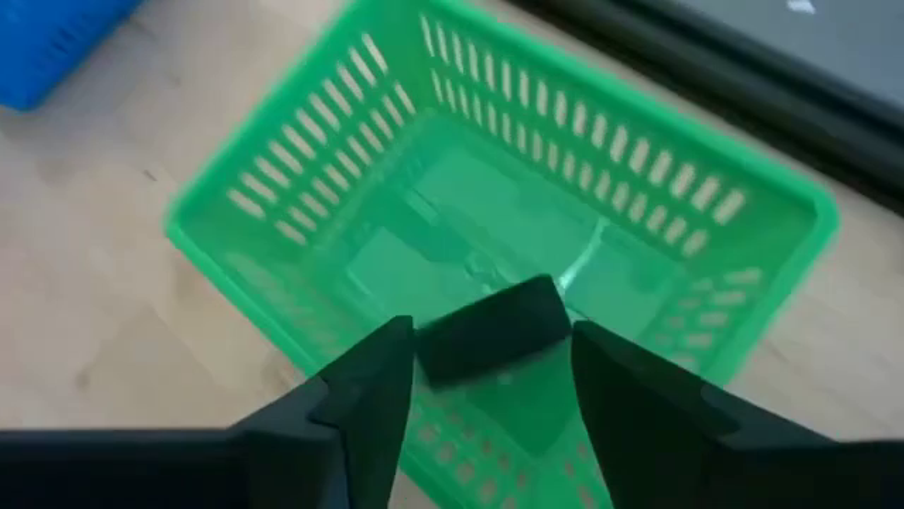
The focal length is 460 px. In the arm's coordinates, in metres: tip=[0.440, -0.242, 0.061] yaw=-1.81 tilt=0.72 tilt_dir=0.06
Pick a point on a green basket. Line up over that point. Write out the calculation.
Green basket: pixel (447, 167)
Where the gripper would land: (519, 353)
Offset right in the picture ≈ -0.028 m
Offset up in the picture ≈ 0.077 m
Picture right, in the arm's axes = (cos(yaw), sin(yaw)) = (cos(-1.81), sin(-1.81)) = (-0.237, -0.972)
Picture up, in the arm's axes = (-sin(yaw), cos(yaw)) = (0.972, -0.237)
Move = offset right × picture right + offset up × picture up = -0.028 × (-0.237, -0.972) + 0.077 × (0.972, -0.237) = (0.081, 0.009) m
Goal = tip + move = (0.440, -0.242) + (0.081, 0.009) = (0.521, -0.233) m
Distance to move = √(0.081² + 0.009²) = 0.081 m
Lined up to begin with (within 0.02 m)? 0.081 ≥ 0.02, so no
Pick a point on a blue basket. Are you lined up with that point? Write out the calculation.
Blue basket: pixel (51, 28)
Where the gripper would land: (519, 353)
Offset right in the picture ≈ -0.228 m
Offset up in the picture ≈ 0.165 m
Picture right, in the arm's axes = (cos(yaw), sin(yaw)) = (cos(-1.81), sin(-1.81)) = (-0.237, -0.972)
Picture up, in the arm's axes = (-sin(yaw), cos(yaw)) = (0.972, -0.237)
Move = offset right × picture right + offset up × picture up = -0.228 × (-0.237, -0.972) + 0.165 × (0.972, -0.237) = (0.214, 0.183) m
Goal = tip + move = (0.440, -0.242) + (0.214, 0.183) = (0.654, -0.059) m
Distance to move = √(0.214² + 0.183²) = 0.282 m
Lined up (within 0.02 m)? 0.282 ≥ 0.02, so no
